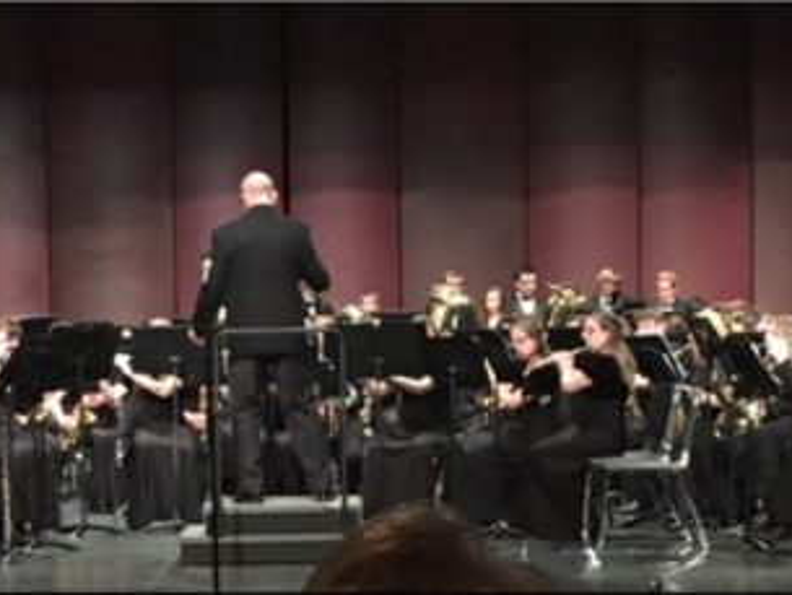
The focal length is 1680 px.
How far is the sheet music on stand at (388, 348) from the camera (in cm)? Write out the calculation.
Edge pixels: (341, 352), (425, 349)
True size ~ 34.3 cm
Size in pixels = sqrt((425 - 341)**2 + (352 - 349)**2) = 84 px
Depth = focal length * true size / size in pixels = 1680 * 34.3 / 84 = 686.0 cm
